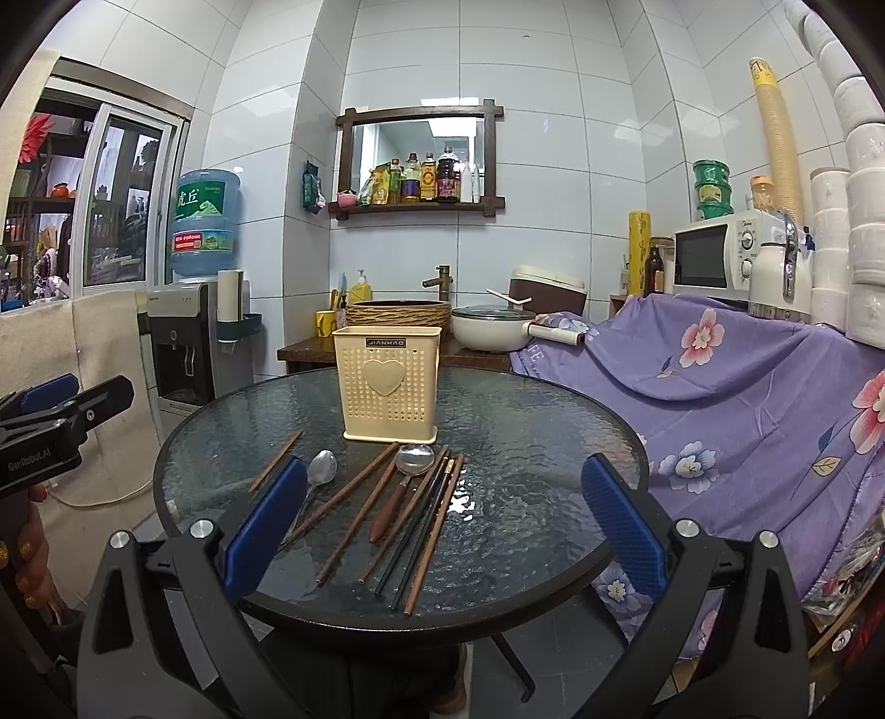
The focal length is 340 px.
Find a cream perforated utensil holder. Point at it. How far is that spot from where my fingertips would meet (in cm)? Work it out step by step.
Where the fingertips would meet: at (444, 451), depth ≈ 12.9 cm
Cream perforated utensil holder: at (385, 365), depth ≈ 44.4 cm
Ahead = object depth − fingertip depth = 44.4 − 12.9 = 31.5 cm
Right of the fingertips ≈ -7.5 cm
Down from the fingertips ≈ -2.5 cm
Total distance = √(ahead² + right² + down²) = √(31.5² + (-7.5)² + (-2.5)²) = 32.5 cm
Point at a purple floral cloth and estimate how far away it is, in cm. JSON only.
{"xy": [723, 405], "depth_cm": 52.6}
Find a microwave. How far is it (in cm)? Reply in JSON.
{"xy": [717, 250], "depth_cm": 71.3}
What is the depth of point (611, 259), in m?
1.36
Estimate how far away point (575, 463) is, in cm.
41.1
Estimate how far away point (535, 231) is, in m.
1.38
